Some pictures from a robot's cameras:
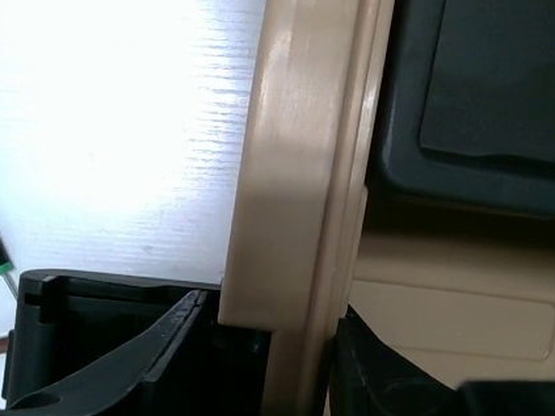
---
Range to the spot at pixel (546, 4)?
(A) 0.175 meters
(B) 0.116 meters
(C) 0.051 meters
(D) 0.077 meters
(B) 0.116 meters
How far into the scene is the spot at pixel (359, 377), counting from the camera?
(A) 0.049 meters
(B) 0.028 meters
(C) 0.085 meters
(C) 0.085 meters
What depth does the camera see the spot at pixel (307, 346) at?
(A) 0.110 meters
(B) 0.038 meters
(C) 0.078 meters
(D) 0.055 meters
(A) 0.110 meters
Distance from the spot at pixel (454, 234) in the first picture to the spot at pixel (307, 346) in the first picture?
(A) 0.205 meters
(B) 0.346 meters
(A) 0.205 meters
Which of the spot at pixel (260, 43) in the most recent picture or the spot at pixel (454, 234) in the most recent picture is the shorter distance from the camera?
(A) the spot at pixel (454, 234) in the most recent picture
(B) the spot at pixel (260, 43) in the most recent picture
(B) the spot at pixel (260, 43) in the most recent picture
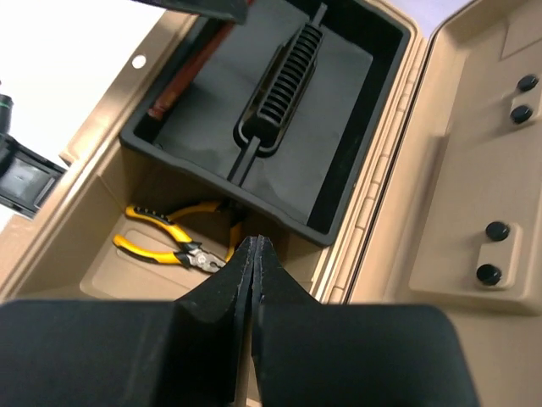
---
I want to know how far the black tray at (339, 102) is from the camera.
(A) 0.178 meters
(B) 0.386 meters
(B) 0.386 meters
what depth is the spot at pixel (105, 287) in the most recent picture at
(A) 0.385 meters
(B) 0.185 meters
(A) 0.385 meters
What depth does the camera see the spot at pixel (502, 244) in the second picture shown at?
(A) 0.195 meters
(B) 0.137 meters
(A) 0.195 meters
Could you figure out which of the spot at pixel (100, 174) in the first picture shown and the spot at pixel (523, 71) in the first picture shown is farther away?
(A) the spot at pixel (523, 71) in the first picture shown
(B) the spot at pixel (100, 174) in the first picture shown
(B) the spot at pixel (100, 174) in the first picture shown
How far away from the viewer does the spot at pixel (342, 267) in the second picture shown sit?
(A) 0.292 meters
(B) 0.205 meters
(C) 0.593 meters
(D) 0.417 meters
(A) 0.292 meters
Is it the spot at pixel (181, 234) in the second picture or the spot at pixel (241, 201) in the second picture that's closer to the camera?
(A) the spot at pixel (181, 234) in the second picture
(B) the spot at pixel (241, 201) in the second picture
(B) the spot at pixel (241, 201) in the second picture
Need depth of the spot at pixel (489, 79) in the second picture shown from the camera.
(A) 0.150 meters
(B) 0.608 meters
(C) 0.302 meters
(C) 0.302 meters
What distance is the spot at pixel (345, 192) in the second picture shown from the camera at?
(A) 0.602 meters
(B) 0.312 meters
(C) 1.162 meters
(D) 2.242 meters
(B) 0.312 meters
